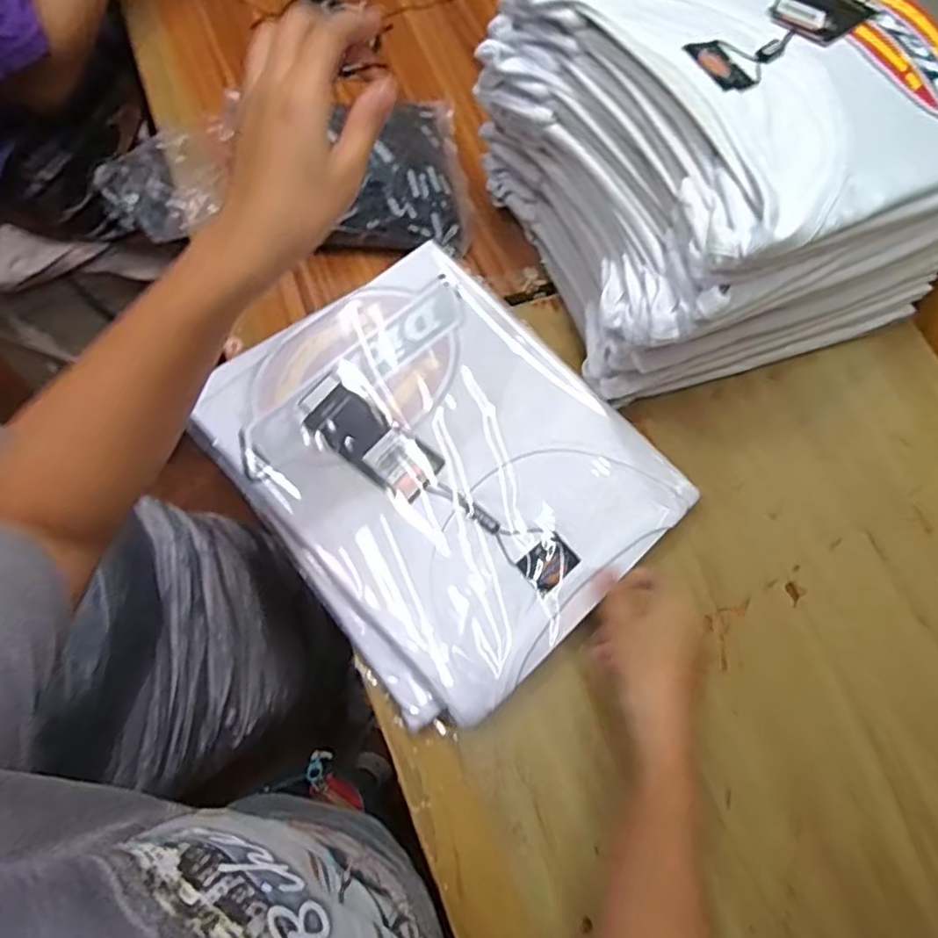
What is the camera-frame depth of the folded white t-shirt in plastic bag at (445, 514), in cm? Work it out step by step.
Edge pixels: (242, 351), (548, 658)
Physical size parallel to the image plane ≈ 34.2 cm
Size in the image = √((548 - 242)² + (658 - 351)²) = 433 px
Focal length ≈ 630 px
Distance from the camera = focal length × physical size / size in the image = 630 × 34.2 / 433 = 49.8 cm
